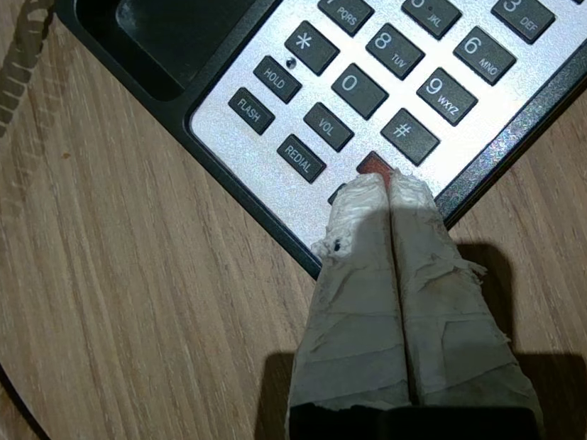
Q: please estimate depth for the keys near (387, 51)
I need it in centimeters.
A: 12.9 cm
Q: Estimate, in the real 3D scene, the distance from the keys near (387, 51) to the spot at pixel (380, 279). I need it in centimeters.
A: 7.3 cm
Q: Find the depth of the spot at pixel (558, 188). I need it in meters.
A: 0.154 m
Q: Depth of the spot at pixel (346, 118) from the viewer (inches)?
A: 5.3 in
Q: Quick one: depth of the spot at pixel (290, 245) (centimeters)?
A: 14.2 cm
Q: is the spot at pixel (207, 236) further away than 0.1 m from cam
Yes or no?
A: yes
